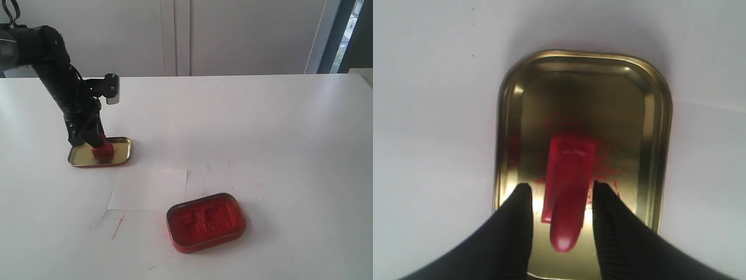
Let me know the depth of the shallow gold-coloured tin lid located at (x=660, y=116). [cm]
Answer: 15.2 centimeters
Let me know the depth of the small dark-red plastic stamp located at (x=568, y=175). [cm]
Answer: 12.7 centimeters
Let me know the depth of the point at (x=417, y=266). [cm]
Answer: 17.7 centimeters
